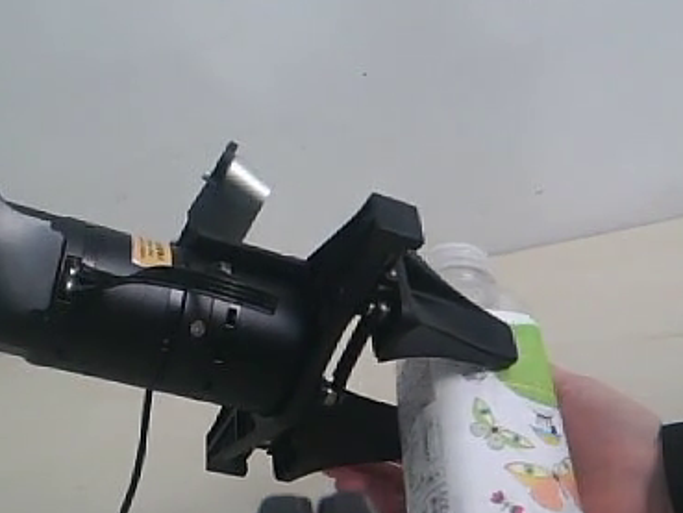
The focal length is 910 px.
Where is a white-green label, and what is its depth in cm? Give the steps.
Position in the image: (493, 454)
Edge pixels: (401, 437), (562, 424)
Size in pixels = sqrt((562 - 401)**2 + (437 - 424)**2) = 162 px
True size ~ 6.0 cm
Distance = focal length * true size / size in pixels = 910 * 6.0 / 162 = 33.7 cm
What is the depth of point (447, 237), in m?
0.712
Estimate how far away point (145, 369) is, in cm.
34.5
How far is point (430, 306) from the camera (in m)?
0.350
